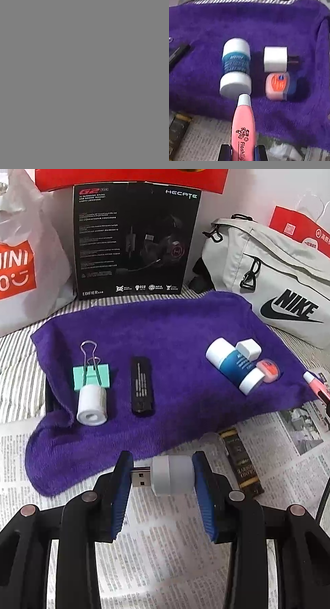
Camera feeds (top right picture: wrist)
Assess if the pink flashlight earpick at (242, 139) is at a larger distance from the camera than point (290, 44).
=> No
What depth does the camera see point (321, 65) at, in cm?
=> 20.6 cm
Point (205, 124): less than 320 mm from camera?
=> Yes
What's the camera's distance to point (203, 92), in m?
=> 0.236 m
